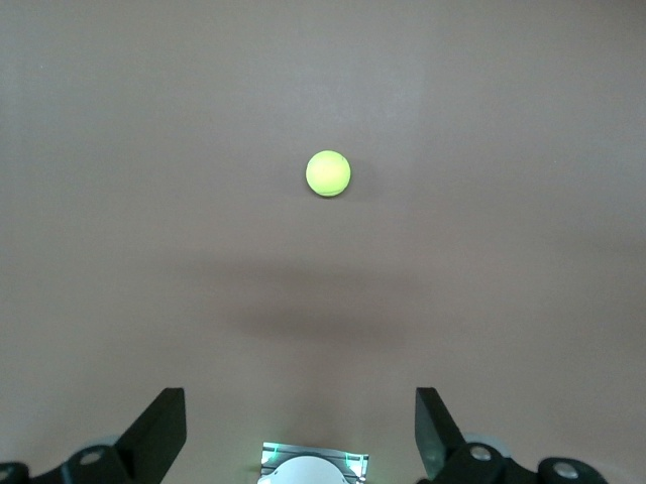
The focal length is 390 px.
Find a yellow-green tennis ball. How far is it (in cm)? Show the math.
Pixel: (328, 173)
Opposite edges: (328, 150), (328, 197)
Size in pixels = 197 − 150 = 47 px
True size ≈ 6.7 cm
Depth = focal length × true size / size in pixels = 390 × 6.7 / 47 = 55.6 cm
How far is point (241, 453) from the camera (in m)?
0.714
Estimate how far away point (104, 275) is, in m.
0.649
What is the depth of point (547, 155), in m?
0.598
